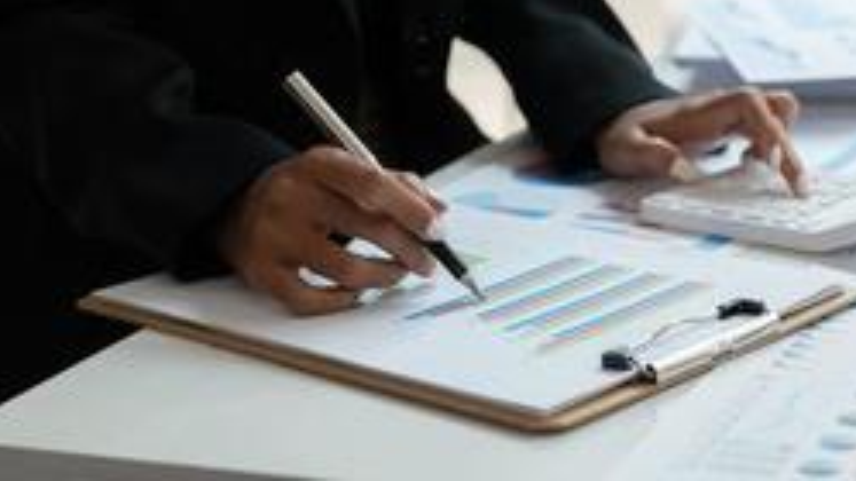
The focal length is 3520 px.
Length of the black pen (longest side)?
14 cm
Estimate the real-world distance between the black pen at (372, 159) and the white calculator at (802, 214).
24 cm
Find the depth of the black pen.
164 cm
